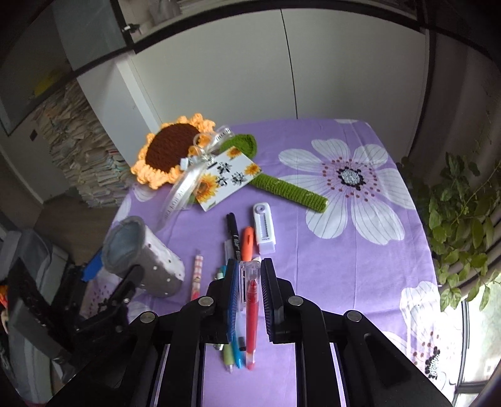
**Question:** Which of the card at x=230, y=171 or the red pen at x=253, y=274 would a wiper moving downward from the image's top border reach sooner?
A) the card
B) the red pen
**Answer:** A)

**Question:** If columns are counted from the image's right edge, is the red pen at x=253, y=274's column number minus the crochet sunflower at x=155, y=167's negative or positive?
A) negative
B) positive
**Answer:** A)

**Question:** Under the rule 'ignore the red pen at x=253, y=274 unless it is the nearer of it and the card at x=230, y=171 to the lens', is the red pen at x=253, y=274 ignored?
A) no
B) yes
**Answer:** A)

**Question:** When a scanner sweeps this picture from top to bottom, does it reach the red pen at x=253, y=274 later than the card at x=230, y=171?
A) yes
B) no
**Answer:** A)

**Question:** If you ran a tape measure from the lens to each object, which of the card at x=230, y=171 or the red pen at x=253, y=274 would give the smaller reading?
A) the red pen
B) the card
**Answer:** A)

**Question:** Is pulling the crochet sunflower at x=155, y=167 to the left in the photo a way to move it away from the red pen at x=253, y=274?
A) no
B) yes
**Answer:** B)

